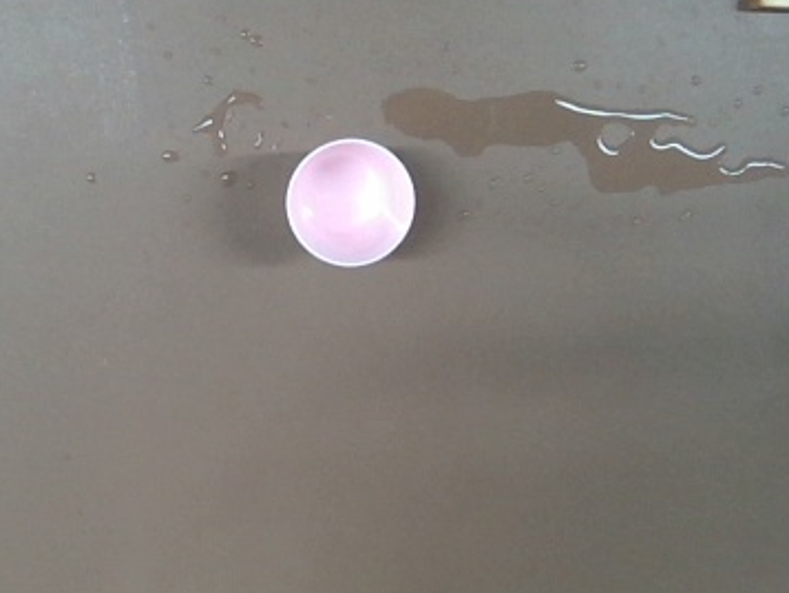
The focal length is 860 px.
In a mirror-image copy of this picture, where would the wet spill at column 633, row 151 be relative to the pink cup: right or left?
left
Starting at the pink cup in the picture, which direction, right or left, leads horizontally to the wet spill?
right
